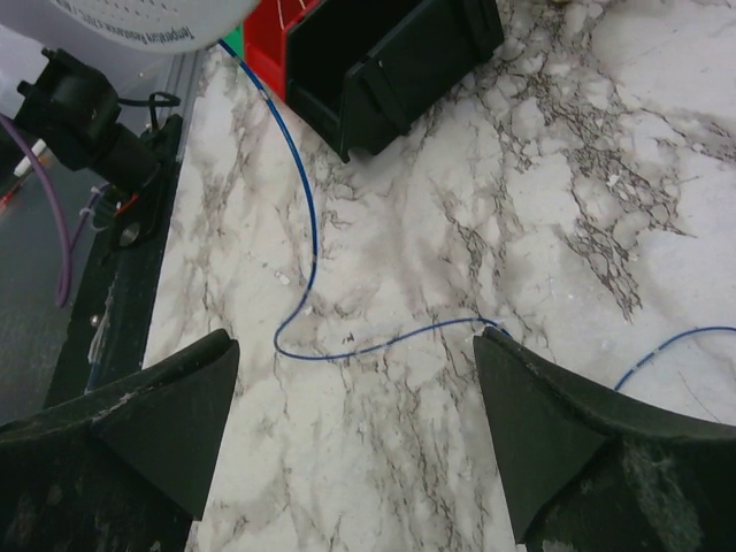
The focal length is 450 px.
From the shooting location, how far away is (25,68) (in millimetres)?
404

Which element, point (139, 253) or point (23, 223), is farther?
point (23, 223)

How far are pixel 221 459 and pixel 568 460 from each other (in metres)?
0.293

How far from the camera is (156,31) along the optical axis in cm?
12.1

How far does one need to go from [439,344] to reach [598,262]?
0.341ft

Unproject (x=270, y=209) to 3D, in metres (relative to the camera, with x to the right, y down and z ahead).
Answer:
(-0.093, -0.064, 0.416)

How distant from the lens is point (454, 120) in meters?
0.361

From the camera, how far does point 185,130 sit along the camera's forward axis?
0.571 m

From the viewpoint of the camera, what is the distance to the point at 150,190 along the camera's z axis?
0.520m

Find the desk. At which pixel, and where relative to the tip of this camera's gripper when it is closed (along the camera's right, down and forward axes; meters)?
(541, 207), offset (0.115, -0.066, 0.142)

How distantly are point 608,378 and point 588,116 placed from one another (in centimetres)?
18.2

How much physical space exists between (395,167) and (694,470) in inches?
13.40

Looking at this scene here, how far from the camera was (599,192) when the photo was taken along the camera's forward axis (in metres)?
0.276

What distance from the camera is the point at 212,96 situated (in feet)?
1.907

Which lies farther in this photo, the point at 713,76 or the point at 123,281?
the point at 123,281

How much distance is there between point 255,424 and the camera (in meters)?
0.316

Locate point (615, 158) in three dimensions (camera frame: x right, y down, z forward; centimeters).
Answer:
(15.4, -7.7, 28.3)

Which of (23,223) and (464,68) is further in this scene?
(23,223)
